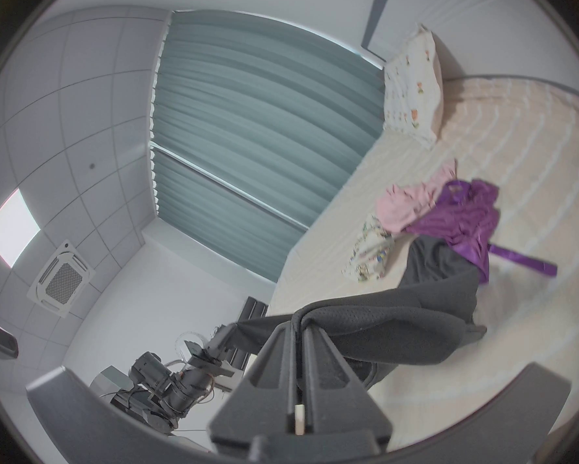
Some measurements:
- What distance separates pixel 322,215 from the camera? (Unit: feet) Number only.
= 4.9
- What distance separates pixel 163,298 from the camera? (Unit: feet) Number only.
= 7.7
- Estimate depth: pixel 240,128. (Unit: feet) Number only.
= 5.0
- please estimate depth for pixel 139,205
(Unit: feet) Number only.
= 7.5
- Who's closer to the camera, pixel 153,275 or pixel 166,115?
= pixel 166,115
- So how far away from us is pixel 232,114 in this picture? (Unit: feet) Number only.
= 4.8
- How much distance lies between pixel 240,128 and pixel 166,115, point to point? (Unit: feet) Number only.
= 3.6
